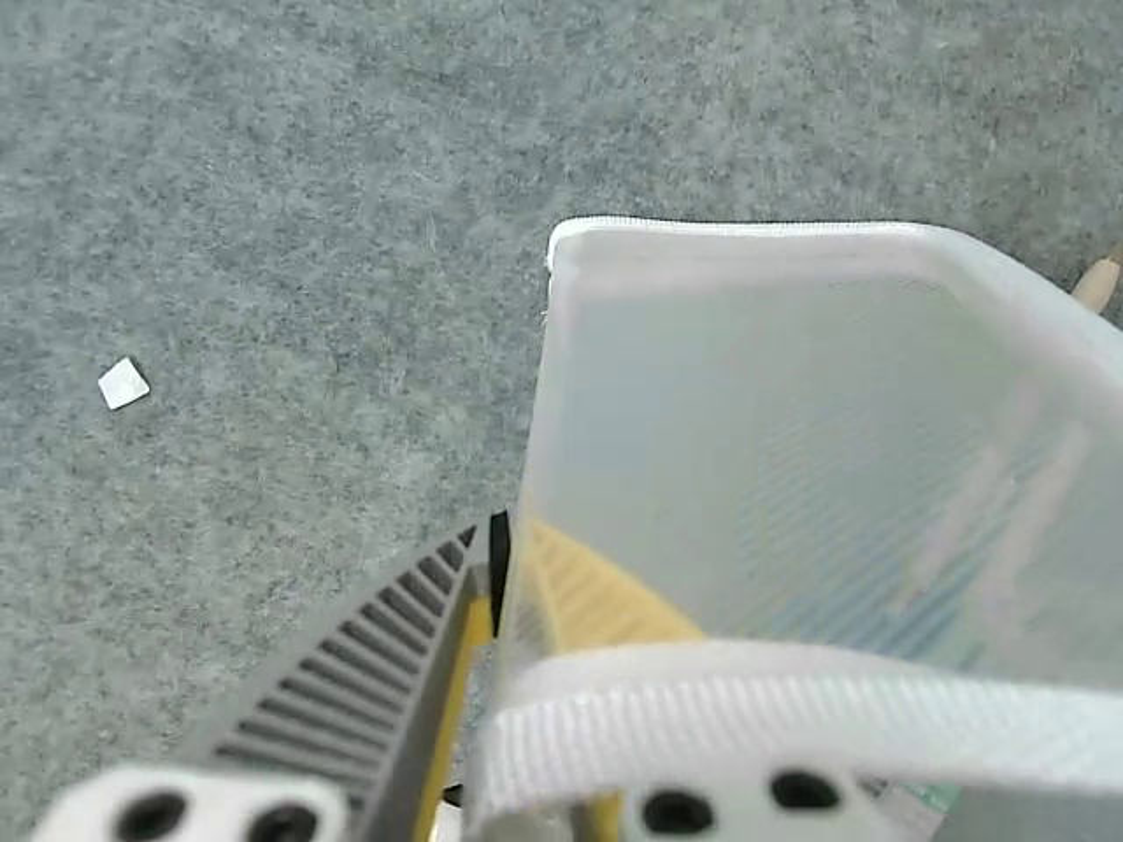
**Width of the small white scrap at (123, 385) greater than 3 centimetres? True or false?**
false

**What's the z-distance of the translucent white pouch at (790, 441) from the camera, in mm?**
around 194 millimetres

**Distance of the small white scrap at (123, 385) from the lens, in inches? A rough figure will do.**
around 10 inches

